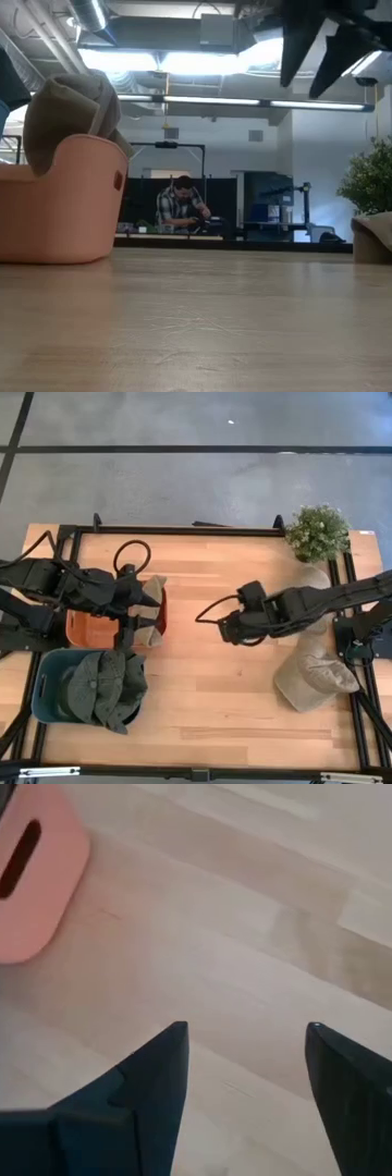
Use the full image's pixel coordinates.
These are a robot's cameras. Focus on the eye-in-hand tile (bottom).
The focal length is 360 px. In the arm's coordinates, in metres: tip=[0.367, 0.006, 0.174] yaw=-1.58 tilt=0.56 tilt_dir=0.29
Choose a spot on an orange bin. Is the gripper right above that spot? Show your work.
Orange bin: at (10, 887)
Going straight down, the gripper lands at: (273, 1040)
Gap right in the image ≈ -0.180 m
Gap up in the image ≈ 0.105 m
Image right, in the arm's axes = (cos(yaw), sin(yaw)) = (cos(-1.58), sin(-1.58)) = (-0.009, -1.000)
Image up, in the arm's axes = (-sin(yaw), cos(yaw)) = (1.000, -0.009)
Move = gap right * image right + gap up * image up = -0.180 * (-0.009, -1.000) + 0.105 * (1.000, -0.009) = (0.107, 0.179) m
Target = tip + move = (0.367, 0.006) + (0.107, 0.179) = (0.474, 0.185) m
Length of the move = sqrt(0.107^2 + 0.179^2) = 0.209 m
Lined up (within 0.02 m)? 0.209 >= 0.02, so no
